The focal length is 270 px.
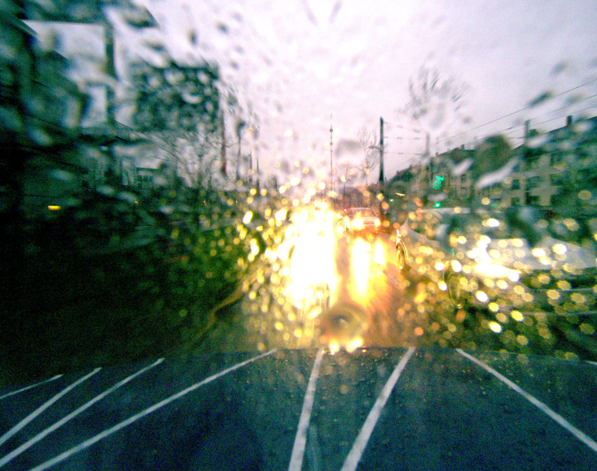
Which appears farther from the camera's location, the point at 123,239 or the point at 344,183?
the point at 344,183

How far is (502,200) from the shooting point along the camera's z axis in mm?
47094

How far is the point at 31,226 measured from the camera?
49.8ft

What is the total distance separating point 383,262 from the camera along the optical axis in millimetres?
7953

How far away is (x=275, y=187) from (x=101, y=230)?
3937 cm

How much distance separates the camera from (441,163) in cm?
6796

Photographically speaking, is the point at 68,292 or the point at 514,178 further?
the point at 514,178

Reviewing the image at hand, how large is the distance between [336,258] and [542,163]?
49.1 metres

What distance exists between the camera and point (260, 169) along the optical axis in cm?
3338

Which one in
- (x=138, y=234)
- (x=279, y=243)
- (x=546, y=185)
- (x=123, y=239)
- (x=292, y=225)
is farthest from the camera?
(x=546, y=185)

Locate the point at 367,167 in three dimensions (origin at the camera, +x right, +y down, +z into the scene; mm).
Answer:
(7016, -6805, 25654)

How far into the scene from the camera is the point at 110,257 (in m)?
8.95

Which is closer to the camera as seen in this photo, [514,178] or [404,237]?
[404,237]

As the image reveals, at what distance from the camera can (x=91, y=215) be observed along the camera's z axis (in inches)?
653

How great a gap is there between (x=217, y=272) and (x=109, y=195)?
1526 centimetres

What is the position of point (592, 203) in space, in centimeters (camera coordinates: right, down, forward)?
(3884, -407, 3155)

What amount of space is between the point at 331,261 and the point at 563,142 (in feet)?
160

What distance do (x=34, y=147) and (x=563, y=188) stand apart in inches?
2182

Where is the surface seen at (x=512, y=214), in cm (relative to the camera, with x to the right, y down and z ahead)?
(2826, -272, 3249)

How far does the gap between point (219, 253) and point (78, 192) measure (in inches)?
562

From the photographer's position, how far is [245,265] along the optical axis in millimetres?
7322

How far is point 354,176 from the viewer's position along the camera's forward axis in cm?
3888

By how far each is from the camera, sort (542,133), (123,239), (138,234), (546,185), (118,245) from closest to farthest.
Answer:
(118,245), (123,239), (138,234), (546,185), (542,133)
